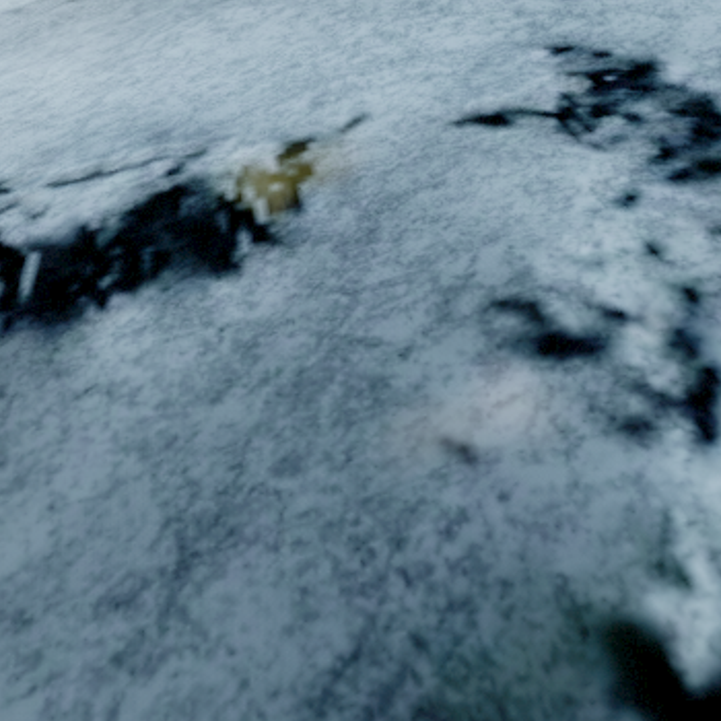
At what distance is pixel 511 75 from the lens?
1152 mm

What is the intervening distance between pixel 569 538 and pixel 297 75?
108 centimetres

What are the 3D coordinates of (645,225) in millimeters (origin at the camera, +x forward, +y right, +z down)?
(813, 362, -173)

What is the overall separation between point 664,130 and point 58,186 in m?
0.98

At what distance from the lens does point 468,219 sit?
87cm

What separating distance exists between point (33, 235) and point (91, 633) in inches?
24.7

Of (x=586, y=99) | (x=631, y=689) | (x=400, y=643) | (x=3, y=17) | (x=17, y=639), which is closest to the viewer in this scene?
(x=631, y=689)

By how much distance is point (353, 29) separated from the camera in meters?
1.46

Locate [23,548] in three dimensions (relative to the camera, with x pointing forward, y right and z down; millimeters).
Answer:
(690, -334, 182)

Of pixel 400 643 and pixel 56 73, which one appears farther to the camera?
pixel 56 73

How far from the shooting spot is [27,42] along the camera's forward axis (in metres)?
2.05

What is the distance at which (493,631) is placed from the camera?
545 millimetres

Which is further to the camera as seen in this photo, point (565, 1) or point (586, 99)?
point (565, 1)

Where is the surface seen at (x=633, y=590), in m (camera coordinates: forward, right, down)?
(0.54, 0.21, 0.17)

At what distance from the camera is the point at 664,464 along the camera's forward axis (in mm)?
590

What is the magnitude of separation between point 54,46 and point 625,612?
2.10 meters

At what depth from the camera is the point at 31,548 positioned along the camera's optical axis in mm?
689

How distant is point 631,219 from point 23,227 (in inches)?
35.0

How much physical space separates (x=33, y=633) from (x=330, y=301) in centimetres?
45

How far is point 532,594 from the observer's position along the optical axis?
1.82 feet

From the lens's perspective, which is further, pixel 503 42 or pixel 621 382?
pixel 503 42

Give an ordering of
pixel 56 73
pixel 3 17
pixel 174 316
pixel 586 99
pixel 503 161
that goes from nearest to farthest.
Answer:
pixel 174 316, pixel 503 161, pixel 586 99, pixel 56 73, pixel 3 17

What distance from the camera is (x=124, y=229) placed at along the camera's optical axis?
977 millimetres
